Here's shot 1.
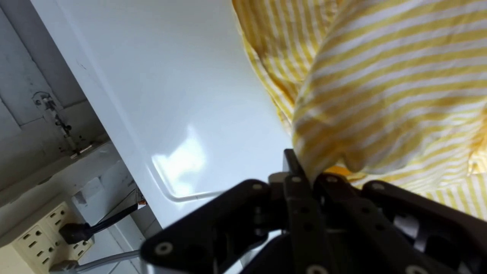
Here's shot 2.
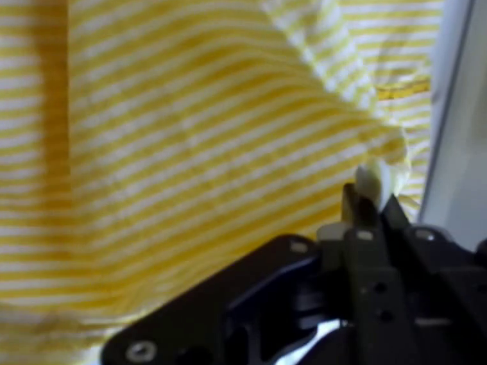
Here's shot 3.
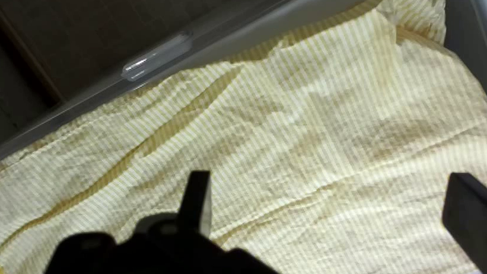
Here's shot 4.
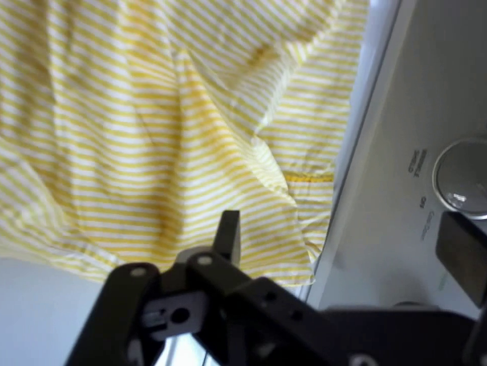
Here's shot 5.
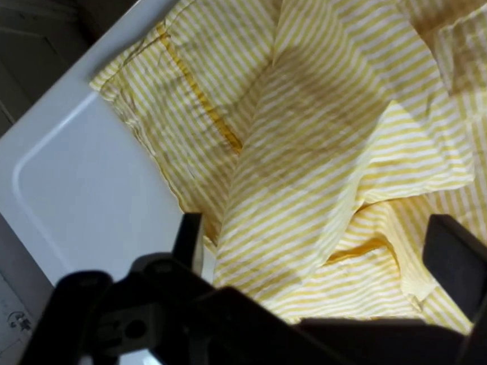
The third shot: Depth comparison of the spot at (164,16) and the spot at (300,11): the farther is the spot at (164,16).
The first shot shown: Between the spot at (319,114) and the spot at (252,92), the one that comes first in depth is the spot at (319,114).
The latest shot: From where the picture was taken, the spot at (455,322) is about 381 millimeters away.
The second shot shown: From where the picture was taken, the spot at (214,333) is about 93 millimeters away.
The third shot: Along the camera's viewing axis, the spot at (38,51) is 1467 millimeters out.
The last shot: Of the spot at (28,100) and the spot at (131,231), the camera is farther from the spot at (28,100).
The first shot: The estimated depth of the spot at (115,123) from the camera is 328 millimeters.
